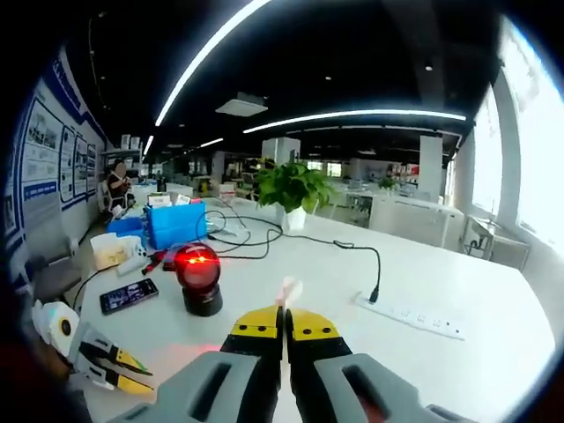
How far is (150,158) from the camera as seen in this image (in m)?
4.754

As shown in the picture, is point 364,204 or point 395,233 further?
point 364,204

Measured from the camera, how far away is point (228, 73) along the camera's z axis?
91.08 inches

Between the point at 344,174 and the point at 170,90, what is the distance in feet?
16.463

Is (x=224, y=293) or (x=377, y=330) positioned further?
(x=224, y=293)

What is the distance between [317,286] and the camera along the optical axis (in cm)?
43.5

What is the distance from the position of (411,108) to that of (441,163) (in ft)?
6.729

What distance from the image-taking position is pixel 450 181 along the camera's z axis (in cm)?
378.0

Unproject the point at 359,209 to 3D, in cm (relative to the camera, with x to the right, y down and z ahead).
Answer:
(154.8, -17.7, 408.3)

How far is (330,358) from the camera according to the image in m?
0.055

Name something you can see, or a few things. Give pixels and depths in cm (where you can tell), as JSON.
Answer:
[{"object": "phone", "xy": [129, 295]}, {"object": "scanner", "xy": [199, 276], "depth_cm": 28.8}, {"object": "white table", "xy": [458, 370]}]

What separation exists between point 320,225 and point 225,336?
0.766 m

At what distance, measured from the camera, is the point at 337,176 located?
5.366 m

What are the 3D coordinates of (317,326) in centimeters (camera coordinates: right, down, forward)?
(1.3, 5.5, 8.1)

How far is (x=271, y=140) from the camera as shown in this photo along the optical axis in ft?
17.860

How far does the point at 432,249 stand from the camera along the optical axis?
0.657m

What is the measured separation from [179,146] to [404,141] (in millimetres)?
7069

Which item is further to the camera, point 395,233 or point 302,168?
point 395,233
